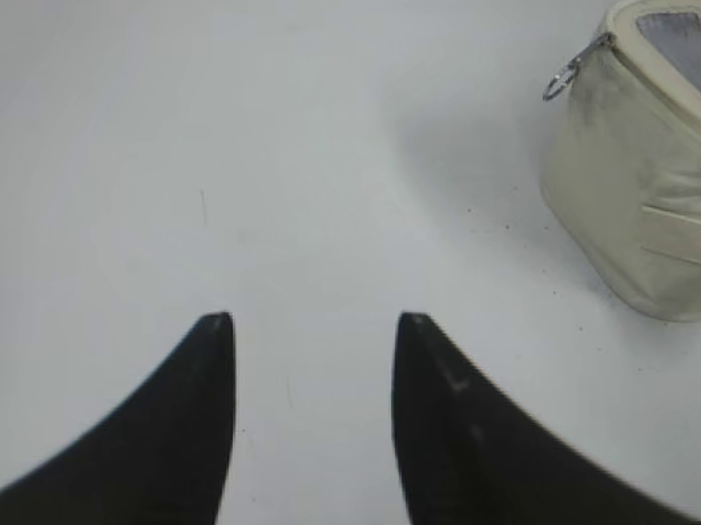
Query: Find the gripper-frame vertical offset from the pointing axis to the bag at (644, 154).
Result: 38 mm down.
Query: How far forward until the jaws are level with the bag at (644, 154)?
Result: Roughly 230 mm.
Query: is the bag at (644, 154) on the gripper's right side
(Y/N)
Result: Y.
